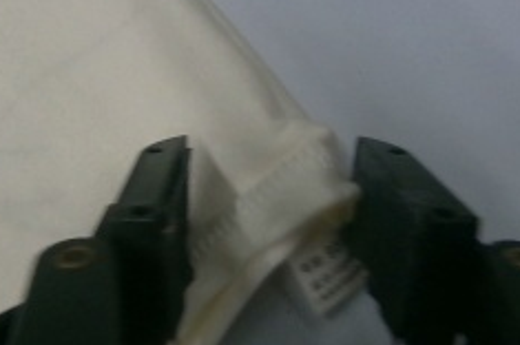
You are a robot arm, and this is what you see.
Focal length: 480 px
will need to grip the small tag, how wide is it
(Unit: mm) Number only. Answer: 10
